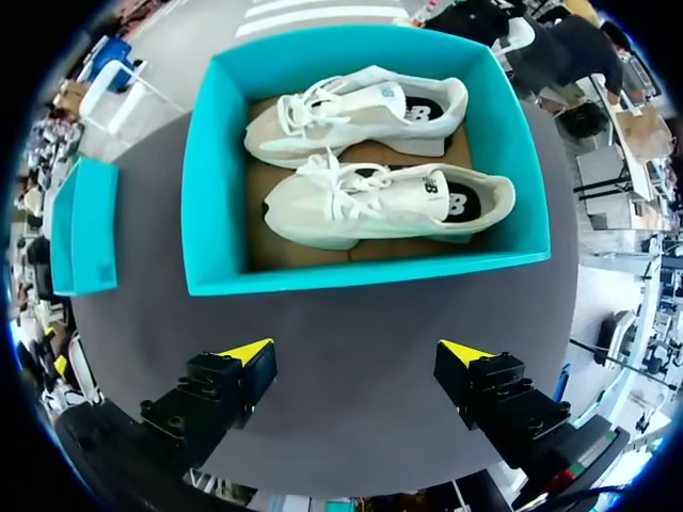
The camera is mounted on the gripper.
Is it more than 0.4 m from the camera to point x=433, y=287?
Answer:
No.
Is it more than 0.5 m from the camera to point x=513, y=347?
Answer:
No.
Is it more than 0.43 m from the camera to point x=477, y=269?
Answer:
No.
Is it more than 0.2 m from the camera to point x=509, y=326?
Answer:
Yes.
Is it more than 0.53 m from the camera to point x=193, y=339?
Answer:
No.
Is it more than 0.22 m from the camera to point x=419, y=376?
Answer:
Yes.
